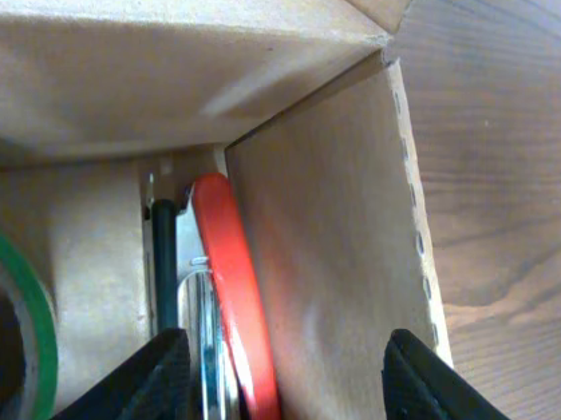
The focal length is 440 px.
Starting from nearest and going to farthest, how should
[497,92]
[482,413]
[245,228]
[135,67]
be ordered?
1. [482,413]
2. [135,67]
3. [245,228]
4. [497,92]

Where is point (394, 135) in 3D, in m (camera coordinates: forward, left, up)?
(0.096, -0.025, 0.017)

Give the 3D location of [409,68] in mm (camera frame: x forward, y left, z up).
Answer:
(234, -70, 77)

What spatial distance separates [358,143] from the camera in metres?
0.106

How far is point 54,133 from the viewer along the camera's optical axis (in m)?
0.114

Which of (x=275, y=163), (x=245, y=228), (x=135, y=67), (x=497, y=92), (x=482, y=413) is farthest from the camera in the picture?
(x=497, y=92)

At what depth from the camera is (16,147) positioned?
119mm

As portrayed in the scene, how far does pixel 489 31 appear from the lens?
0.887 ft

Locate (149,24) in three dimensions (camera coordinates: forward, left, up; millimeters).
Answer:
(72, 22, 31)

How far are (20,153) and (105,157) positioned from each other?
3.0 centimetres

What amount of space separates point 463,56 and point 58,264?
0.241 meters

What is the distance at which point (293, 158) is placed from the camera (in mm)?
133

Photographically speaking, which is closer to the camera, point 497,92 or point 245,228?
point 245,228

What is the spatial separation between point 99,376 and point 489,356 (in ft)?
0.677

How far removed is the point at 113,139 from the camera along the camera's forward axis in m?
0.131

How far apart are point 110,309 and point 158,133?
0.217 ft

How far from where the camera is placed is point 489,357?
246 mm

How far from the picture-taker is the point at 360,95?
103 millimetres

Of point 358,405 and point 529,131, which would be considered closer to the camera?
point 358,405

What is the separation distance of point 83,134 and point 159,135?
24 millimetres

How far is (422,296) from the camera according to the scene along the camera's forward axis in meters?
0.096

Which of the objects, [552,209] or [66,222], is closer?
[66,222]

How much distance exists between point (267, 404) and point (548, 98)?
277 mm
